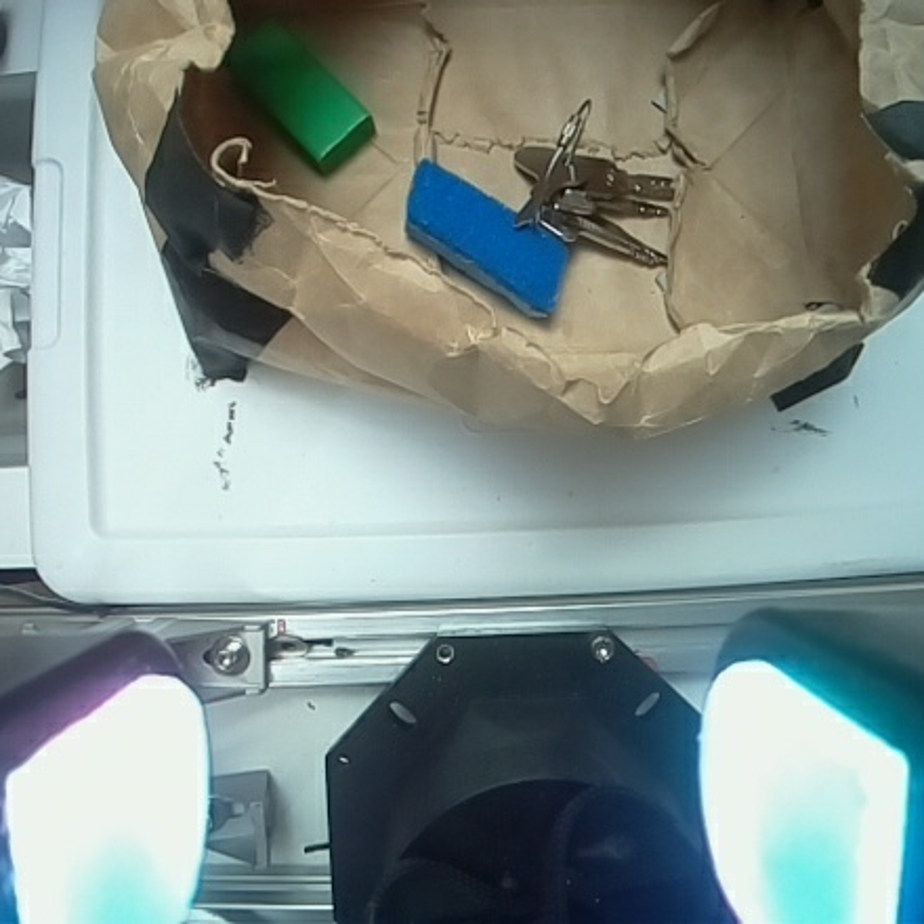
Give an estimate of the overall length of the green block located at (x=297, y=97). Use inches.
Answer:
2.7 in
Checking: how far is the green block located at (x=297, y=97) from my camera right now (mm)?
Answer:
277 mm
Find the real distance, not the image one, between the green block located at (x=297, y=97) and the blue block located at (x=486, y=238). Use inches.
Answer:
3.8 in
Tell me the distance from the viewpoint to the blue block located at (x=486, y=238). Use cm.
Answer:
26.6 cm
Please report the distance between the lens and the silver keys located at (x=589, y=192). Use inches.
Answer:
11.1 in
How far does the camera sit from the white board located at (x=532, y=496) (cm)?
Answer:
28.1 cm
